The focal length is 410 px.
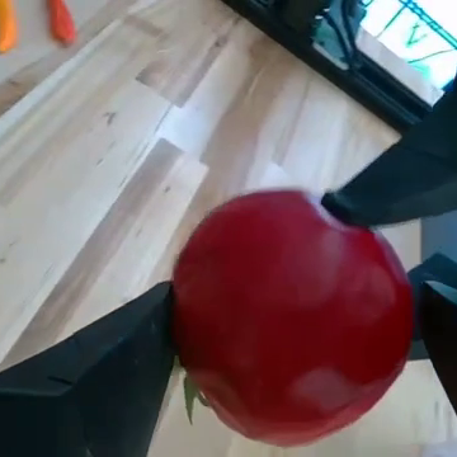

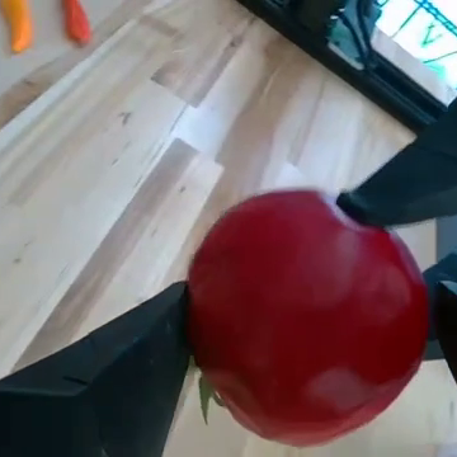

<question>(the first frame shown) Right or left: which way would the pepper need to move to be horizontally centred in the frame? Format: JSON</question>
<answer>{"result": "right"}</answer>
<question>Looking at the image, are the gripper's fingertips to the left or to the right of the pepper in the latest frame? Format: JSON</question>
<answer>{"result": "right"}</answer>
